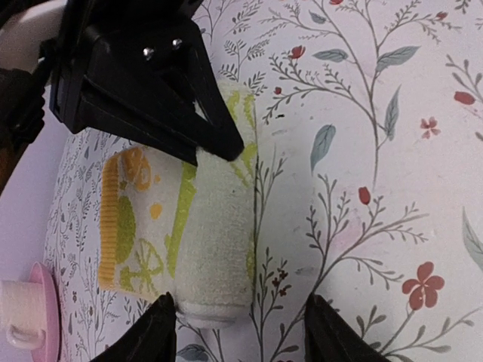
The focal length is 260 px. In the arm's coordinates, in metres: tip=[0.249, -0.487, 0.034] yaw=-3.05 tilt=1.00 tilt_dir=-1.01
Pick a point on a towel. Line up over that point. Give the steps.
Towel: pixel (170, 207)
Where the gripper would land: (245, 306)
Offset right in the image ≈ -0.061 m
Offset up in the image ≈ 0.056 m
Image right, in the arm's axes = (cos(yaw), sin(yaw)) = (cos(-3.05), sin(-3.05)) = (-0.996, -0.091)
Image up, in the arm's axes = (-sin(yaw), cos(yaw)) = (0.091, -0.996)
Move = offset right × image right + offset up × image up = -0.061 × (-0.996, -0.091) + 0.056 × (0.091, -0.996) = (0.066, -0.050) m
Target = tip + move = (0.249, -0.487) + (0.066, -0.050) = (0.315, -0.537) m
Distance to move = √(0.066² + (-0.050)²) = 0.083 m
Lined up before the move (within 0.02 m)? 0.083 ≥ 0.02, so no
